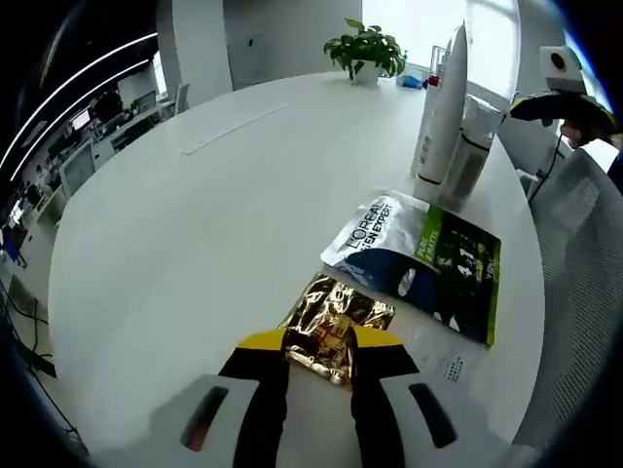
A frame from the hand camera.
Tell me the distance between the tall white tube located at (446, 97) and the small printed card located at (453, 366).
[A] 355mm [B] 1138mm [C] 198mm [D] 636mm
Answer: [C] 198mm
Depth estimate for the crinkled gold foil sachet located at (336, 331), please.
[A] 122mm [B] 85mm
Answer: [A] 122mm
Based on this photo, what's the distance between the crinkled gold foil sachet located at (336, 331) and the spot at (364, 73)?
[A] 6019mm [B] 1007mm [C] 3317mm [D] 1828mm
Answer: [B] 1007mm
